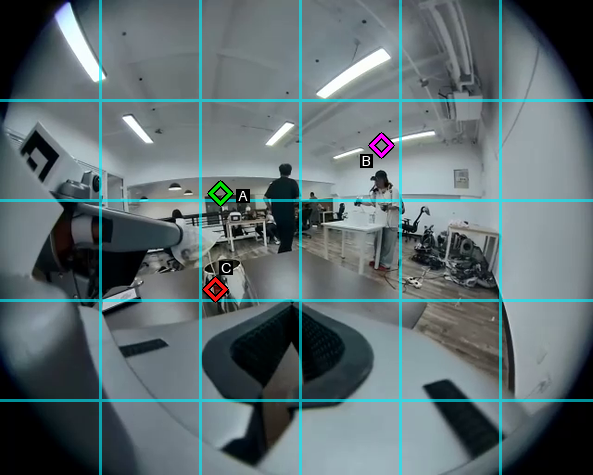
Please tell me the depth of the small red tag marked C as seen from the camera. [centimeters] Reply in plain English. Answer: The camera is 28 cm from the small red tag marked C.
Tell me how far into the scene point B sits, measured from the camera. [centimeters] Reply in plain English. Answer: 391 cm.
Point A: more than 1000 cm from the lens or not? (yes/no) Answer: No
